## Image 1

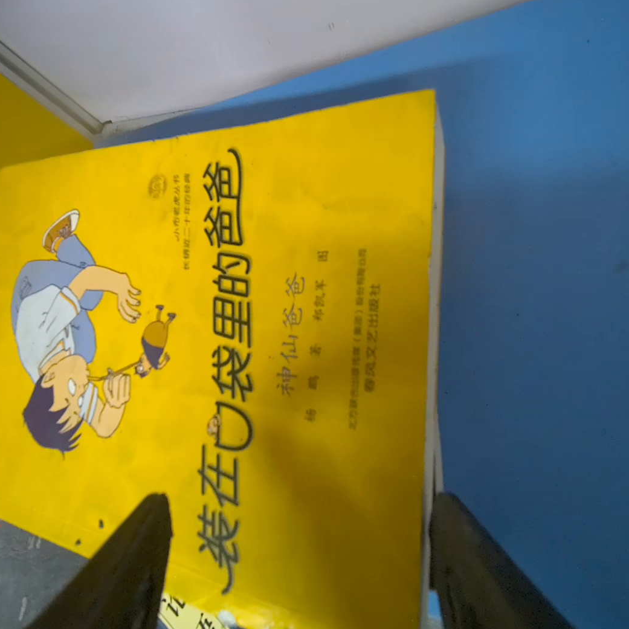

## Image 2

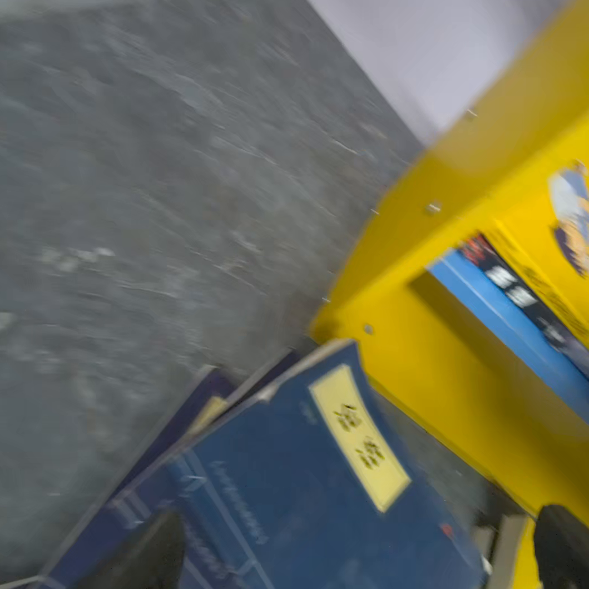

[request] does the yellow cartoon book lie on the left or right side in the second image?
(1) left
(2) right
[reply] 2
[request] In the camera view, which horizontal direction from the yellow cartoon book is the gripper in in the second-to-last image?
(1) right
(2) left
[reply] 1
